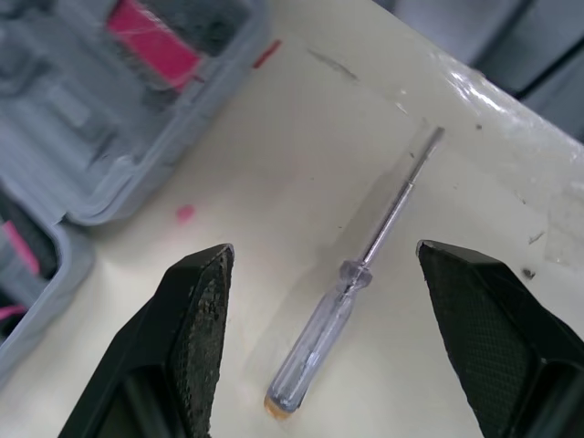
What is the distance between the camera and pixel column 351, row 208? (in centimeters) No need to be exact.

15cm

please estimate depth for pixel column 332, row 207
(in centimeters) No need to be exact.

15cm

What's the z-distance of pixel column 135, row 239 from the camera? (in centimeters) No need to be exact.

16cm

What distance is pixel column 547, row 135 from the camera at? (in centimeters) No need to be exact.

14cm

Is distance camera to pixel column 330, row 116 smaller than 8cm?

No

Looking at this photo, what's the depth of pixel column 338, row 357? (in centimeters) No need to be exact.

15cm

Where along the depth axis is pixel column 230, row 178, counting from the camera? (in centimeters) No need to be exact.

16cm

